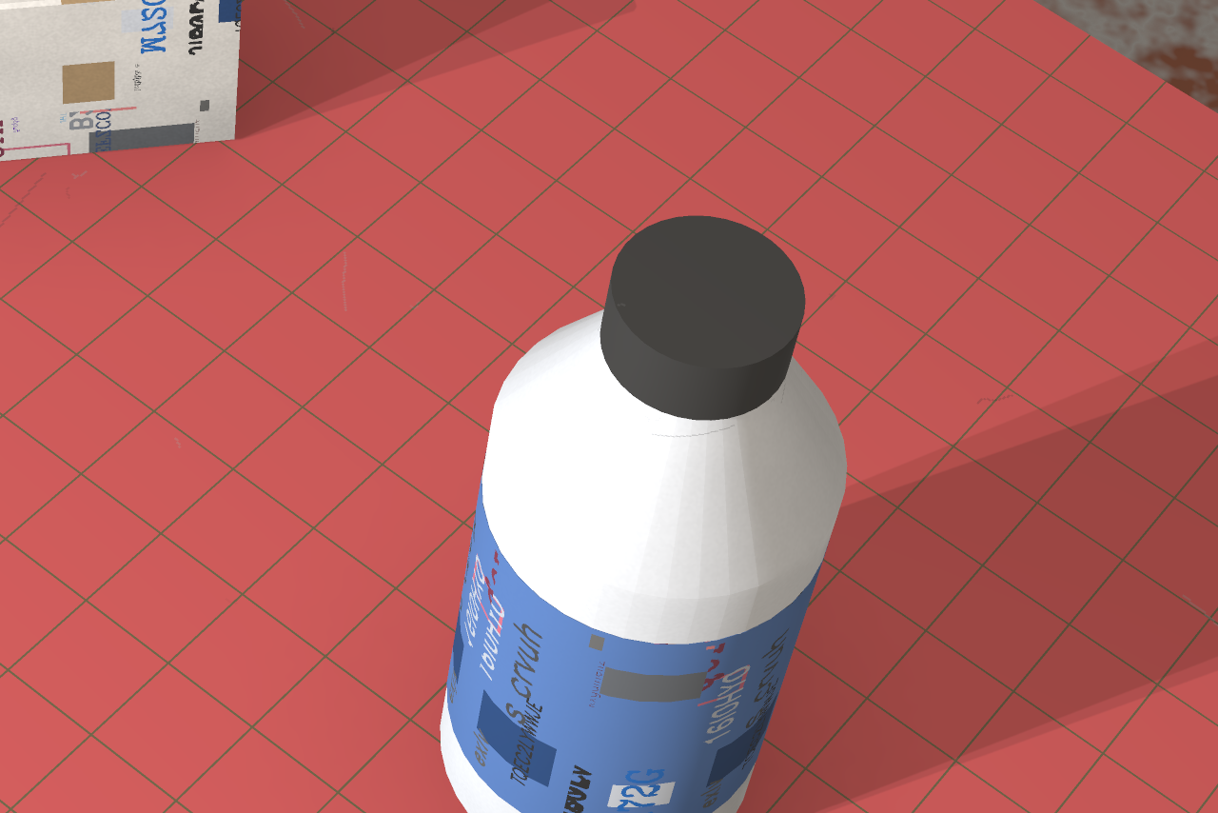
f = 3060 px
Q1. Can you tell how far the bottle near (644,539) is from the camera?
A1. Looks like 18.7 inches.

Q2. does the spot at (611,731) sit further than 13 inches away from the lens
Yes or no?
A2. Yes

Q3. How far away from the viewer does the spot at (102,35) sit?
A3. Looks like 24.1 inches.

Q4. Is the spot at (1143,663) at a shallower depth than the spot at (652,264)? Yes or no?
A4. No

